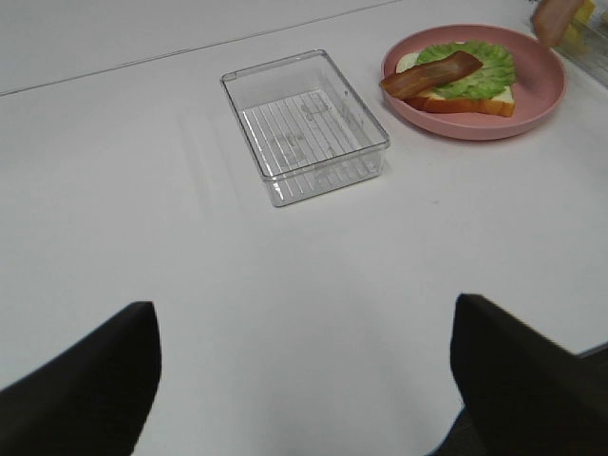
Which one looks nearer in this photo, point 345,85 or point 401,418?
point 401,418

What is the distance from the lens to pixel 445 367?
0.356 metres

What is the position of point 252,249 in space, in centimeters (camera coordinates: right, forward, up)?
(-4.7, 44.3, -4.0)

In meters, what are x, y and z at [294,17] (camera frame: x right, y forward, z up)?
(-0.013, 0.730, 0.293)

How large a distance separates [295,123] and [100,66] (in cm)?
31.6

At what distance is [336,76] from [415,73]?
0.090 m

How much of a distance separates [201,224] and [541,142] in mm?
372

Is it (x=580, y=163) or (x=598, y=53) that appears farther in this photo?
(x=598, y=53)

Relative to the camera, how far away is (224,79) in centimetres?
55.6

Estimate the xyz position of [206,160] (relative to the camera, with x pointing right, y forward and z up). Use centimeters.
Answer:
(-10.8, 53.0, 5.3)

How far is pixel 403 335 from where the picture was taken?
1.230ft

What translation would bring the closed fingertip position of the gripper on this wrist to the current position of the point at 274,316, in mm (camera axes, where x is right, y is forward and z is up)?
(-24, 273, -60)

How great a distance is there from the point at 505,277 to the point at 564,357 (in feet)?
1.126

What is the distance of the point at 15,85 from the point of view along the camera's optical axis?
0.654m

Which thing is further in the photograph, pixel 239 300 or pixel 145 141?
pixel 145 141

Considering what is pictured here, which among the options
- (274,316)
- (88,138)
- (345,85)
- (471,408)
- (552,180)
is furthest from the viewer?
(88,138)

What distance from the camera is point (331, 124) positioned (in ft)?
1.826

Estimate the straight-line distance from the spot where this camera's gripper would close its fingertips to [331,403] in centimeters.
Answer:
25.0

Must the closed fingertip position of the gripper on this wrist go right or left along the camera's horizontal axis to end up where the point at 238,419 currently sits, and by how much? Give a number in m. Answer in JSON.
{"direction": "left", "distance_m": 0.046}

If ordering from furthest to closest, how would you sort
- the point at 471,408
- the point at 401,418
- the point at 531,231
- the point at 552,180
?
the point at 552,180 > the point at 531,231 > the point at 401,418 > the point at 471,408

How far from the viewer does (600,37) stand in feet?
1.800

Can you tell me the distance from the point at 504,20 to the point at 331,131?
34.2cm

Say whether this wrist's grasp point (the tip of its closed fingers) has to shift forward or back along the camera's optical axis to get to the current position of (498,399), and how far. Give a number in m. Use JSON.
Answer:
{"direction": "back", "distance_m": 0.023}

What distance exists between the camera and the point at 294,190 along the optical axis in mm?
473

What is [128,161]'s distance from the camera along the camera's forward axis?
53.5 cm

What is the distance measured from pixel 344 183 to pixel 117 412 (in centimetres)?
40.5

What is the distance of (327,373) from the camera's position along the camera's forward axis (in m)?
0.358
